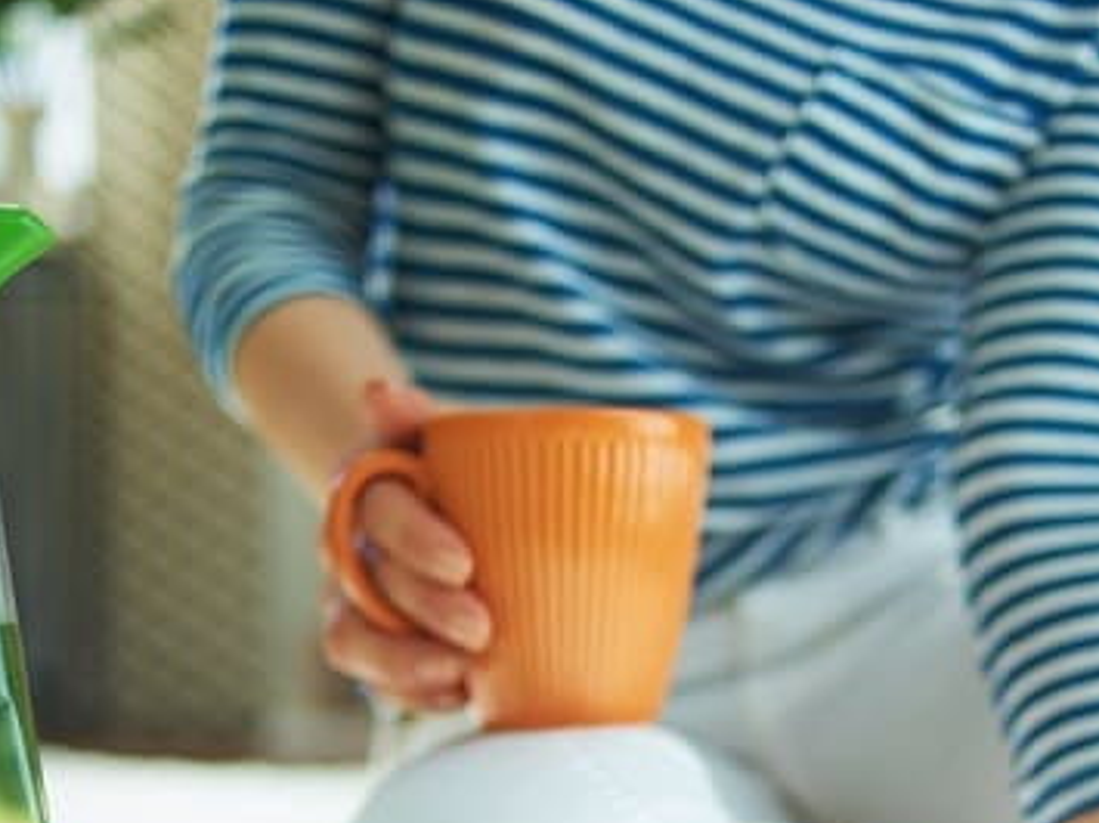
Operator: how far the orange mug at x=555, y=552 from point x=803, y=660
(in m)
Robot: 0.20
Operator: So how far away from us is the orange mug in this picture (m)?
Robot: 1.09
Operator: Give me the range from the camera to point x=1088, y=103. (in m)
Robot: 1.23
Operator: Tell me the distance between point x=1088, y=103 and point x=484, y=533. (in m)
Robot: 0.29
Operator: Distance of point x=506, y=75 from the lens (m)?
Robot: 1.24
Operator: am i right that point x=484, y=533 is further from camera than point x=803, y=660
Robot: No
